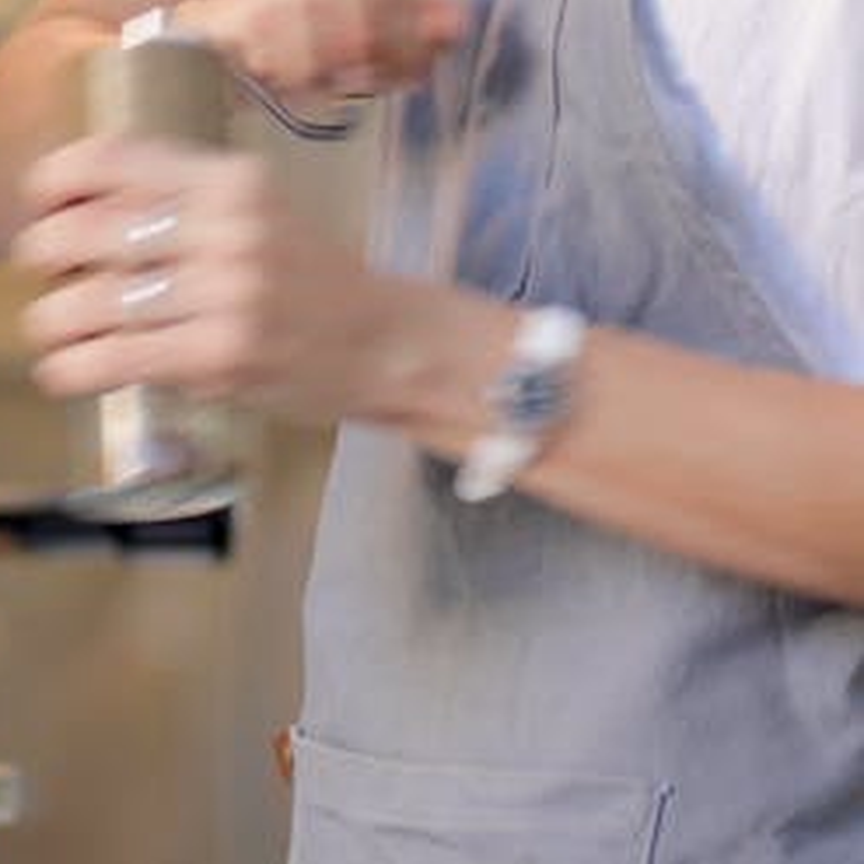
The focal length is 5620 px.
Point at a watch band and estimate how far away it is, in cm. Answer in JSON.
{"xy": [526, 404], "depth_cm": 204.0}
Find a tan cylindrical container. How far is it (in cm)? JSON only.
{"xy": [145, 418], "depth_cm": 205.9}
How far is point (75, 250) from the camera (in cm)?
201.8
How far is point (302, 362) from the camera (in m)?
2.011
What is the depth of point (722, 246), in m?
2.134
